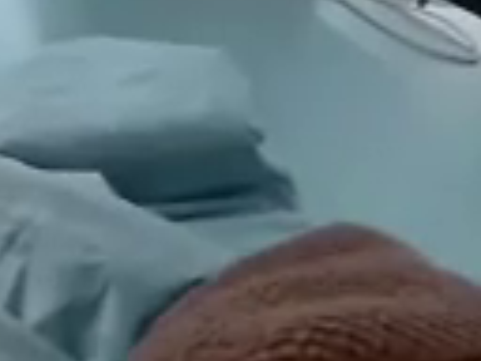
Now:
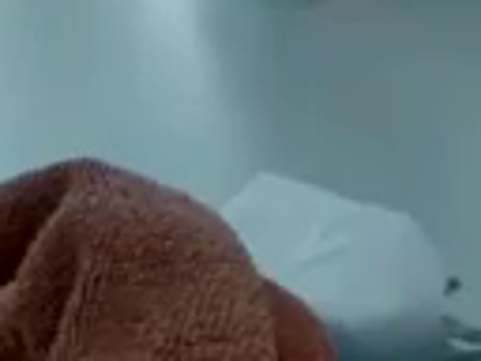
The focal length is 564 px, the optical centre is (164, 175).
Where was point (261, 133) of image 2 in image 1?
hidden
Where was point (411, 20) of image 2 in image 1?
[224, 4]
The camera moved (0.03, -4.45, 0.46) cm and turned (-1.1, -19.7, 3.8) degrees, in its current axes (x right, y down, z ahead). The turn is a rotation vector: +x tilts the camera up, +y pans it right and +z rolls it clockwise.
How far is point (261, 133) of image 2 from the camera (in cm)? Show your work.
Match in image 1: hidden, so can't triangulate
Estimated depth ≈ 33.9 cm
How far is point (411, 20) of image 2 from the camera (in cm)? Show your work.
Match in image 1: (224, 4)
Lens distortion: too large to triangulate
Estimated depth ≈ 46.1 cm
